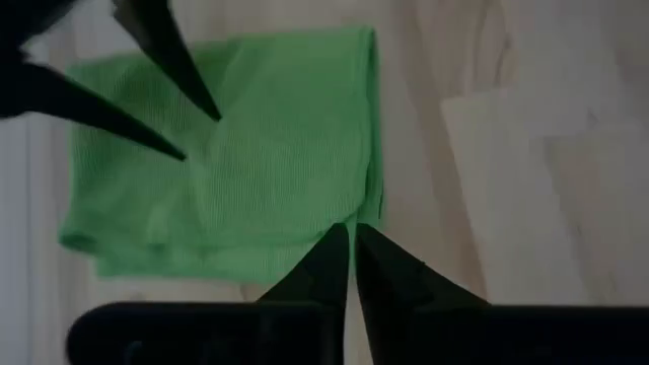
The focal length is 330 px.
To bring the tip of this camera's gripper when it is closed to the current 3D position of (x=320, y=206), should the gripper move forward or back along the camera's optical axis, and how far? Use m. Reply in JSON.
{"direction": "forward", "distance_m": 0.081}

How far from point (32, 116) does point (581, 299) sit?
386mm

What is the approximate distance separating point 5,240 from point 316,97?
25.5cm

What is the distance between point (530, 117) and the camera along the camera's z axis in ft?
0.592

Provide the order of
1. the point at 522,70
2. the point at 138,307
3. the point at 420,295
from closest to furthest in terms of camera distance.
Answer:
the point at 138,307
the point at 420,295
the point at 522,70

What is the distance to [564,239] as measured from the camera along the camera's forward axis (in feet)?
0.558

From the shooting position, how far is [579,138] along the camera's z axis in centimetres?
17.4

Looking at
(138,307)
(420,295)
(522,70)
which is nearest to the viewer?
(138,307)

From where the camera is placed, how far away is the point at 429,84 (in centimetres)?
19.4

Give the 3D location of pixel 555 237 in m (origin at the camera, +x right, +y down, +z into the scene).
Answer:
(0.120, 0.027, 0.171)

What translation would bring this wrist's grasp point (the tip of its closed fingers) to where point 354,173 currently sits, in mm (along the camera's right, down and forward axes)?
(5, -26, 79)

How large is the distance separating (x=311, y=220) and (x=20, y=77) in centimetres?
14.0

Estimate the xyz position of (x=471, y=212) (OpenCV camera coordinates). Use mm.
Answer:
(79, 15, 181)

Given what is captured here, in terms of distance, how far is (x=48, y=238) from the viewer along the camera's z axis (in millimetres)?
235

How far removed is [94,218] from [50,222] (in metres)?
0.057

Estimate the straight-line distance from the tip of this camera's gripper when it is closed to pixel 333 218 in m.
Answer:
0.079

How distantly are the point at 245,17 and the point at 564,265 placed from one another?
24.5 centimetres

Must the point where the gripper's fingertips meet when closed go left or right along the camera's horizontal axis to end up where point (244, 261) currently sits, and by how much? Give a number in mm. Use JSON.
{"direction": "left", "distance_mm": 60}

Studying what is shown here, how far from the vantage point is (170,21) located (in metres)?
0.153

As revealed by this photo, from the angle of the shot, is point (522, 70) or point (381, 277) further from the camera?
point (522, 70)

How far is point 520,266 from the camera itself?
0.173m

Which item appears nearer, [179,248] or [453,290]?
[453,290]

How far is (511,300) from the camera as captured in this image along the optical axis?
171 millimetres

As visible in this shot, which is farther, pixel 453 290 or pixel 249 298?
pixel 249 298

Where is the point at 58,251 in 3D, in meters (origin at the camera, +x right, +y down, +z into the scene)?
(-0.192, 0.047, 0.232)

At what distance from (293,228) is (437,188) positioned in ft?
0.281

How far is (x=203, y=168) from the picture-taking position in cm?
20.7
